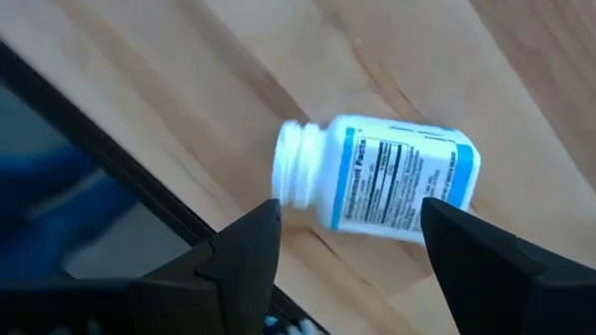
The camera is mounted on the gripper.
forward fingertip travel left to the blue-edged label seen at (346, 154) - 3.1 centimeters.
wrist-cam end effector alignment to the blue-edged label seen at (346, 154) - 0.2 centimeters to the left, then 0.9 centimeters up.
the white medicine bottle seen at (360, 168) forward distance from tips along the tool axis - 2.9 centimeters.
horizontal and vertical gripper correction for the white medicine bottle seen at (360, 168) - 0.4 centimeters to the right, then 0.3 centimeters up.
